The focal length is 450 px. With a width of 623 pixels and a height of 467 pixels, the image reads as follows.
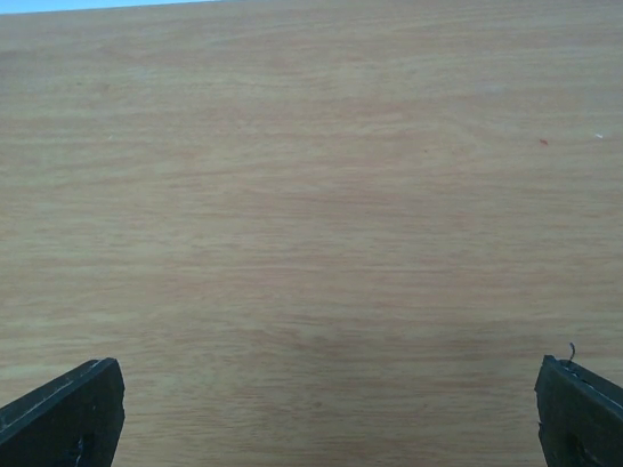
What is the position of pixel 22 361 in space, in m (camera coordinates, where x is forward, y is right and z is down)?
(0.173, -0.110, 0.049)

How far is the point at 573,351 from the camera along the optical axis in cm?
15.7

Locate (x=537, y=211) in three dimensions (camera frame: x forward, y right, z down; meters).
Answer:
(0.200, 0.103, -0.010)

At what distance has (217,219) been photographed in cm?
21.2

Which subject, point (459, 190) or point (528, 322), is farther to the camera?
point (459, 190)

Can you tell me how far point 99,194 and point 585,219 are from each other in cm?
23.2

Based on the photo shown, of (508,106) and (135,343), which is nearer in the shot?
(135,343)

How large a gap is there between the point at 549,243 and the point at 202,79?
0.744ft

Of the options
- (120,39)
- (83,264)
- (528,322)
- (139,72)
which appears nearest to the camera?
(528,322)

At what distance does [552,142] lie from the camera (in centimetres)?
23.0

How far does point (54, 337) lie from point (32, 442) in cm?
12.4

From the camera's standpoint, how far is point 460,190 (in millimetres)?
213

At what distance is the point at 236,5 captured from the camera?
1.188ft

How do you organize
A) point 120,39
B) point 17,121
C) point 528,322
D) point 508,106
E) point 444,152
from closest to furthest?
point 528,322 < point 444,152 < point 508,106 < point 17,121 < point 120,39

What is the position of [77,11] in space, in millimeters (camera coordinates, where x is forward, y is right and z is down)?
(374, -195, -184)

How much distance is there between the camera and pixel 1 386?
0.548 feet

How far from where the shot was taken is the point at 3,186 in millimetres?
238

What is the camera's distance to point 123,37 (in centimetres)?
33.9

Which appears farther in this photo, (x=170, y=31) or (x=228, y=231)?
(x=170, y=31)

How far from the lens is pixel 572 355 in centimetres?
15.6

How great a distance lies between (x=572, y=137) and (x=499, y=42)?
4.05 inches

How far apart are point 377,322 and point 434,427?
0.042m

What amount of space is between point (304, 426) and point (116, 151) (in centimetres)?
18.2
